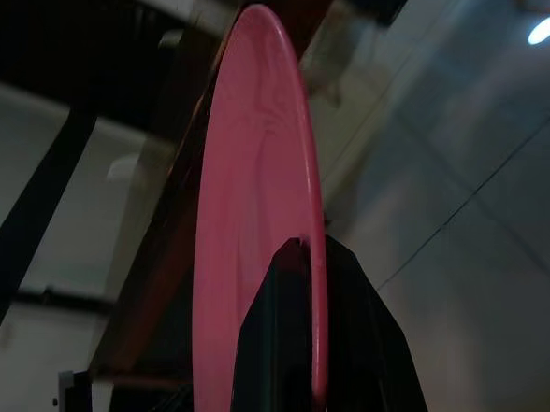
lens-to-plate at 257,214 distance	167 millimeters
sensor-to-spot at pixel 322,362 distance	67 millimeters
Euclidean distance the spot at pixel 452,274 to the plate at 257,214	871 millimeters
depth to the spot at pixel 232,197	200 millimeters
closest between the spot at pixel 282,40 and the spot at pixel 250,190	the spot at pixel 282,40
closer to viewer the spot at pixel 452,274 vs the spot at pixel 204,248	the spot at pixel 204,248
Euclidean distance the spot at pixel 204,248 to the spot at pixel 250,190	73 millimeters
